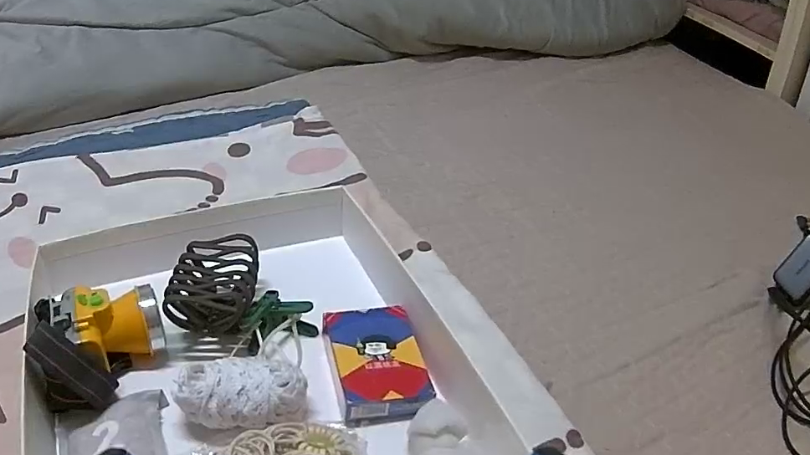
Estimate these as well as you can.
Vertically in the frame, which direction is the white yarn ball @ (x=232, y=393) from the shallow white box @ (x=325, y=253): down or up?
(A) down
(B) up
(A) down
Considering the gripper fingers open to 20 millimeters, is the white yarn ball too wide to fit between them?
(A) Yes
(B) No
(A) Yes
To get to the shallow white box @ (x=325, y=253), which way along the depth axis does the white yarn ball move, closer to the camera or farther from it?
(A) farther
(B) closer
(A) farther
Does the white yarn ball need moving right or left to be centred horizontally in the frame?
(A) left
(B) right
(B) right
